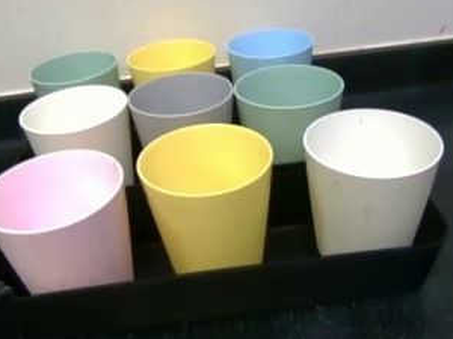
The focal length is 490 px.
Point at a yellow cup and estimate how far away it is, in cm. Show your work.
Pixel: (206, 163)
Edge pixels: (200, 126), (218, 266)
Apparent span = √((218 − 200)² + (266 − 126)²) = 141 px
Physical span ≈ 8.7 cm
Depth = focal length × physical span ÷ apparent span = 490 × 8.7 ÷ 141 = 30.2 cm
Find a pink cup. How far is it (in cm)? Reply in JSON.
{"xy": [55, 201], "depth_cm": 29.4}
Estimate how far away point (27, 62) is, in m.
0.503
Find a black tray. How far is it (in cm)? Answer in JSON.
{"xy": [299, 277], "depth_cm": 27.6}
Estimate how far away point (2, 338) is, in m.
0.093
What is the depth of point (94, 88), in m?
0.386
